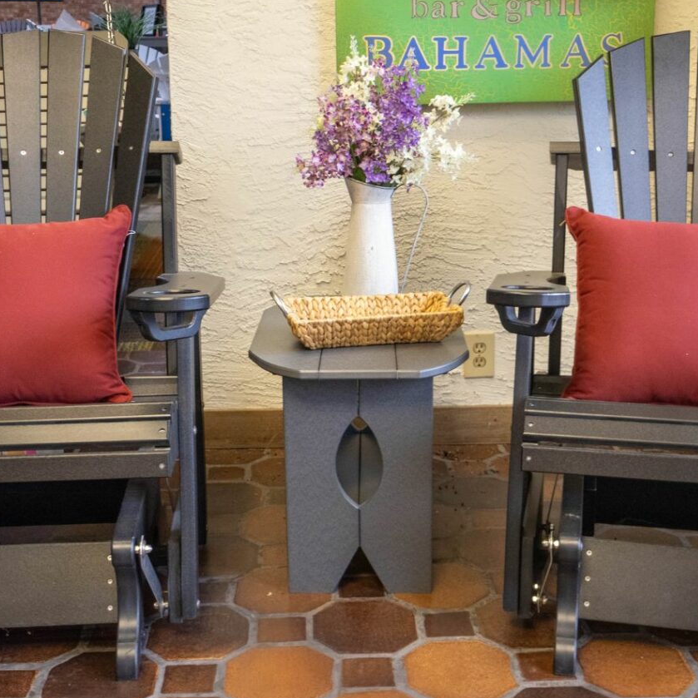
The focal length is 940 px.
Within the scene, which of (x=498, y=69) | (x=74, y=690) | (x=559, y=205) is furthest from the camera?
(x=498, y=69)

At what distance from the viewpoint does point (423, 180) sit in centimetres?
253

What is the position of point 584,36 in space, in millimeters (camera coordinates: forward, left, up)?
(2384, -603, 801)

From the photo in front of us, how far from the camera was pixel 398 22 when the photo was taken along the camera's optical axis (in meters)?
2.37

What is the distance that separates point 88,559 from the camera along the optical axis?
1640 mm

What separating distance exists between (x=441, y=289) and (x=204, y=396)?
74 centimetres

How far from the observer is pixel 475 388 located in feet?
8.77

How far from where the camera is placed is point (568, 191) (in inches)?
100

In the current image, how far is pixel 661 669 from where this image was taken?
1.66 metres

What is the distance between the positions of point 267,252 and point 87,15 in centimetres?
985

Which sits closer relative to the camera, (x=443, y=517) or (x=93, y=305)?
(x=93, y=305)

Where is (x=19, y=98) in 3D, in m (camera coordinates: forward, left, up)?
(2.01, 0.72, 0.54)

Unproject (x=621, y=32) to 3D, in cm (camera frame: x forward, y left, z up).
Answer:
(238, -70, 81)

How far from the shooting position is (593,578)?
1.66 metres

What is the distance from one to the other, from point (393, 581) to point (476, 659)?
27 centimetres

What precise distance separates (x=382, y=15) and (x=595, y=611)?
4.99 feet

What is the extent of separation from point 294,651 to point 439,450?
105cm

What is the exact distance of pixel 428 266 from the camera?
258 centimetres

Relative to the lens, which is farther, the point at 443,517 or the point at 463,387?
the point at 463,387

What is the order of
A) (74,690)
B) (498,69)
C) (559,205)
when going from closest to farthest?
(74,690), (559,205), (498,69)

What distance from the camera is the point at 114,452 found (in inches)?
63.3

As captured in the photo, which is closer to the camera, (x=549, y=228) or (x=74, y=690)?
(x=74, y=690)

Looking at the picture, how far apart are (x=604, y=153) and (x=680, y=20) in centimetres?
64
